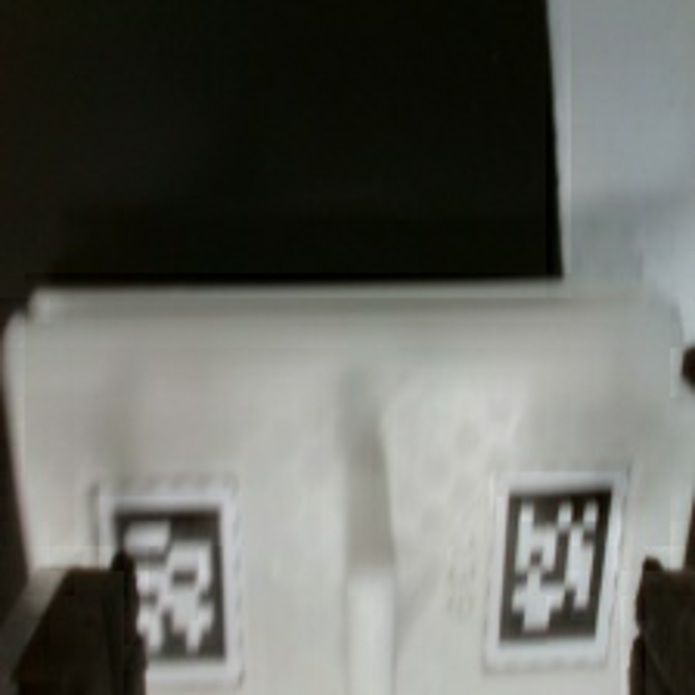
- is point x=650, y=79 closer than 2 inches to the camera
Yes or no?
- no
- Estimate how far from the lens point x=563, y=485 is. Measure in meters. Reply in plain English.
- Along the camera's viewing axis, point x=563, y=485 is 0.093 meters out.
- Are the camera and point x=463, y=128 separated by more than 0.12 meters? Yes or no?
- no
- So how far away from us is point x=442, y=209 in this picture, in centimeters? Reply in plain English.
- The range from the camera to point x=442, y=209 is 9.4 centimeters.
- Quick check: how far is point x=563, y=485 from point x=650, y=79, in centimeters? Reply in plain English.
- As the crow flies, point x=563, y=485 to point x=650, y=79 is 4.5 centimeters.
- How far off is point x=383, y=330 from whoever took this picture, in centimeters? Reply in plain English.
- From the viewpoint of this photo, point x=383, y=330 is 8.6 centimeters away.
